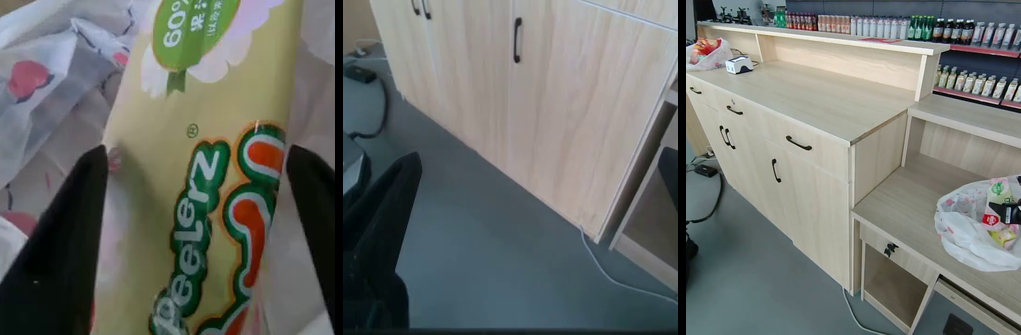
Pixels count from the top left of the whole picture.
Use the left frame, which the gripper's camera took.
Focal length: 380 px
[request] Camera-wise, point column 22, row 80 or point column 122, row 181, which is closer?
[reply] That's point column 122, row 181.
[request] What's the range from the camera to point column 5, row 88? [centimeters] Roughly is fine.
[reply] Approximately 19 cm.
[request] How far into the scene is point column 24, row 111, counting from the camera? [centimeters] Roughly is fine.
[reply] About 20 cm from the camera.
